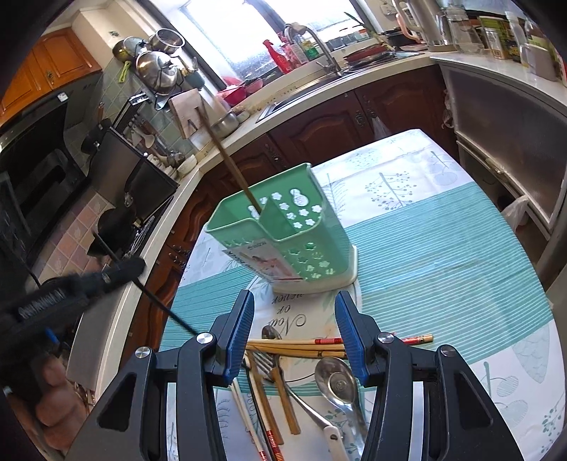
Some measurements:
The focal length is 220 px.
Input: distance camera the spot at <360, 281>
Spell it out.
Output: twenty-five centimetres
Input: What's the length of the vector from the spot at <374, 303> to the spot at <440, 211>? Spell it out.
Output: sixteen centimetres
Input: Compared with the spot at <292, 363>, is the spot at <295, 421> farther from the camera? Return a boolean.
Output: false
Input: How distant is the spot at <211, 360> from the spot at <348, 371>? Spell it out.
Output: seventeen centimetres
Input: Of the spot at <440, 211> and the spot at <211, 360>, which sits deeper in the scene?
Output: the spot at <440, 211>
